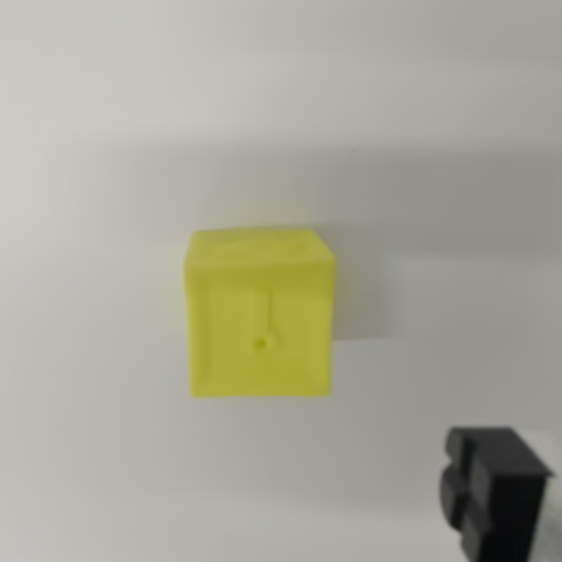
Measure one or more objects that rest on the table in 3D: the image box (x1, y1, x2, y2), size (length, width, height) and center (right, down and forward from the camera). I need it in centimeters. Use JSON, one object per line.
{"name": "yellow cube", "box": [185, 228, 335, 397], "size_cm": [5.6, 5.3, 5.0], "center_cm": [-1.0, 1.0, 24.3]}

